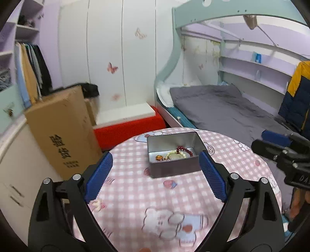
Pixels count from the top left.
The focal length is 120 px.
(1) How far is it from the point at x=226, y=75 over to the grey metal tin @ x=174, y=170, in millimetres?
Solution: 1990 mm
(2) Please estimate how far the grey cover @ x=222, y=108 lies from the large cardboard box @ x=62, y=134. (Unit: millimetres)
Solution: 1358 mm
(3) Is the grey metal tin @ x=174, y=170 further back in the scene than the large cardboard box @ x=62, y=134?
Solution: No
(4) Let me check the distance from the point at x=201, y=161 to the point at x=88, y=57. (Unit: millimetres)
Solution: 1401 mm
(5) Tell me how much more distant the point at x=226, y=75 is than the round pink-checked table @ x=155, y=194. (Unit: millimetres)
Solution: 1427 mm
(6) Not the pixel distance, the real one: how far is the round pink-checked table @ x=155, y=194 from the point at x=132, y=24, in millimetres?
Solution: 1484 mm
